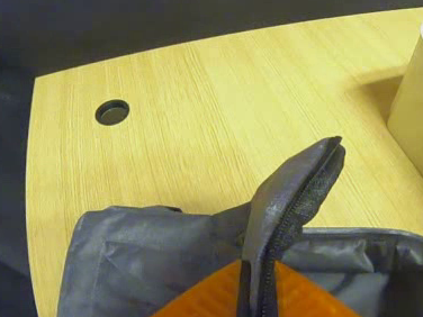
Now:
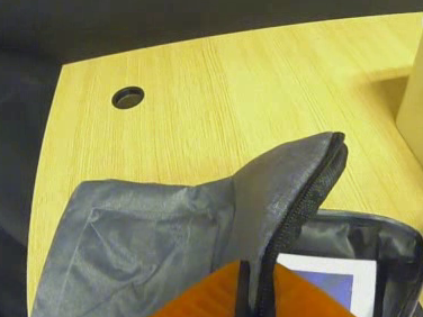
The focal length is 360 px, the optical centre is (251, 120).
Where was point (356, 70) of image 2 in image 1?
[343, 73]
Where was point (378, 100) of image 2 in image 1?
[369, 104]
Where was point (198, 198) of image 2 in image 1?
[217, 226]
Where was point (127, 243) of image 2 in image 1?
[150, 276]
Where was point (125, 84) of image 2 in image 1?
[107, 97]
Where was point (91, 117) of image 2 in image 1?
[75, 134]
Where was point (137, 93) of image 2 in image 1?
[122, 107]
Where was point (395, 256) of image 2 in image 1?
[413, 267]
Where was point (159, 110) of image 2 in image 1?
[147, 125]
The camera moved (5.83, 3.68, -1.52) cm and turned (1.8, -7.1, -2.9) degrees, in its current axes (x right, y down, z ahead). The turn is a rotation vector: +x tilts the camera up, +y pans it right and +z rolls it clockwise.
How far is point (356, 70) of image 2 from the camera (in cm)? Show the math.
Match in image 1: (343, 73)
Lens distortion: too large to triangulate
Depth ≈ 62.8 cm
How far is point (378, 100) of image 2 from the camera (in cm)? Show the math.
Match in image 1: (369, 104)
Lens distortion: too large to triangulate
Depth ≈ 57.5 cm
